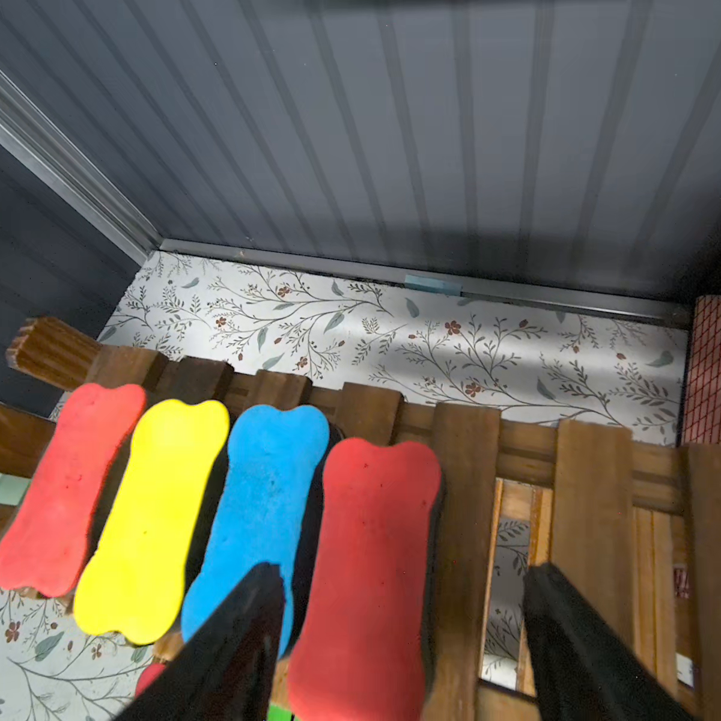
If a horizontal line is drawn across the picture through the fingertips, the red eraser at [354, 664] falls below it.
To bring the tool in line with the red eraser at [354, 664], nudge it left.
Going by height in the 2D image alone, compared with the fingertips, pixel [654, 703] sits lower.
